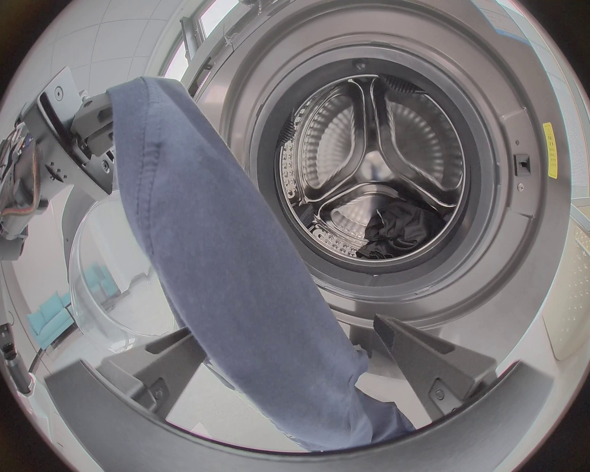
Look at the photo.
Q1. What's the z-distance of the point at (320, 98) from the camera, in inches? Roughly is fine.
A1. 15

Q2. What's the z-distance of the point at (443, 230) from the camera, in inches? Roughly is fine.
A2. 7

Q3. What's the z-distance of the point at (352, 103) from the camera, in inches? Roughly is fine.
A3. 14

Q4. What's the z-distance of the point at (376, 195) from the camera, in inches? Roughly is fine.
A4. 16

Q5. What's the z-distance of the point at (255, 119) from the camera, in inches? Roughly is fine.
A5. 7

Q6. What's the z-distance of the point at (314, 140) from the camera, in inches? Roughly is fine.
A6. 18

